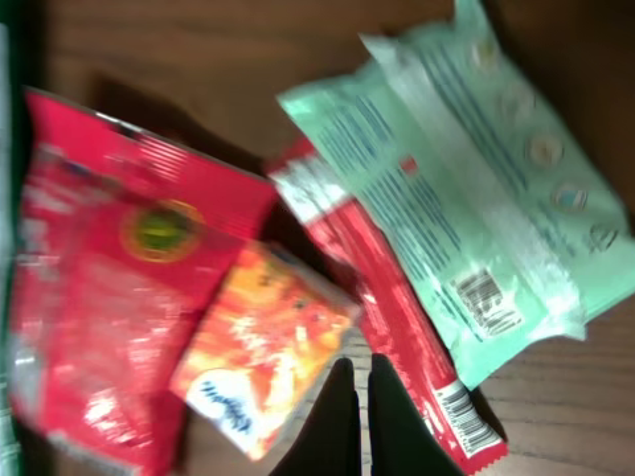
- Work out how far the surface at (319, 450) is from the camera's viewpoint. Reply in plain English.
- The surface at (319, 450) is at a depth of 5.8 centimetres.
- Give me the direct distance from the surface at (319, 450) to the surface at (262, 451). Reply in plain English.
- The segment joining the surface at (319, 450) and the surface at (262, 451) has a length of 12.9 centimetres.
- Compute the depth of the surface at (340, 425) in camera coordinates. Reply in plain English.
- The camera is separated from the surface at (340, 425) by 6.5 centimetres.
- Tell me the distance from the viewpoint to the surface at (437, 436). Reply in plain English.
- From where the picture was taken, the surface at (437, 436) is about 16.5 centimetres away.
- What distance is the surface at (262, 451) from the camera at? Reply in plain English.
- The image puts the surface at (262, 451) at a depth of 17.2 centimetres.
- Is the surface at (605, 144) nearer to the camera than the surface at (225, 146), or the other way round? Reply in plain English.
- The surface at (225, 146) and the surface at (605, 144) differ in depth, and the closer of them is the surface at (605, 144).
